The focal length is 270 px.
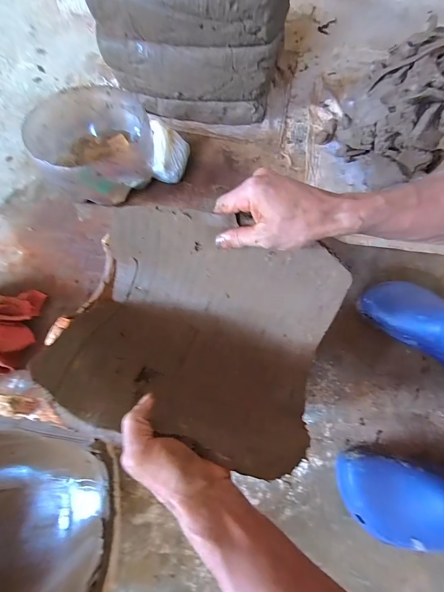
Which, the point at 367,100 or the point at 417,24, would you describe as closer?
the point at 367,100

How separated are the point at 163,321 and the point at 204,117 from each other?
579 millimetres

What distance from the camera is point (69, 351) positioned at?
32.3 cm

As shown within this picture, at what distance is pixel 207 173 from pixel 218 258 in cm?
37.3

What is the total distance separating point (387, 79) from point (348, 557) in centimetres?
80.4

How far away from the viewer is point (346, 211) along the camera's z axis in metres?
0.271

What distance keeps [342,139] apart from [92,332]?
0.706 metres

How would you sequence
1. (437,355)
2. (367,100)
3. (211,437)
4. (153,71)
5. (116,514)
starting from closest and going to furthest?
(211,437) < (116,514) < (437,355) < (367,100) < (153,71)

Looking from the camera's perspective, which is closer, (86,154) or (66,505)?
(66,505)

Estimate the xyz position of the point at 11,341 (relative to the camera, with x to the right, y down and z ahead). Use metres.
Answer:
(-0.355, 0.078, 0.460)

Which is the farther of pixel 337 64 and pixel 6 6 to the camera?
pixel 6 6

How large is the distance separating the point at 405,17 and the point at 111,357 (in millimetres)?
1390

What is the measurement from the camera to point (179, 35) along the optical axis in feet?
1.803

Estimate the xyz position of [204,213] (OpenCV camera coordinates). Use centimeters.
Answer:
(-2.0, -9.4, 31.1)

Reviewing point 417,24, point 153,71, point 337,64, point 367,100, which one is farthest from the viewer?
point 417,24

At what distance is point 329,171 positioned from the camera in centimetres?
64.4

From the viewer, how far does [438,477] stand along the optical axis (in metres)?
0.365

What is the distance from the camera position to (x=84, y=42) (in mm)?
873

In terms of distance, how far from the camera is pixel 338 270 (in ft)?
1.102

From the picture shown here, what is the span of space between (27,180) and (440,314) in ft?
2.941

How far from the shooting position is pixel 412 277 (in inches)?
21.57

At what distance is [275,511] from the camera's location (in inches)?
15.93

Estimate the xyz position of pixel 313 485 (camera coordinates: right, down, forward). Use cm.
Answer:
(14.1, 29.3, 42.0)
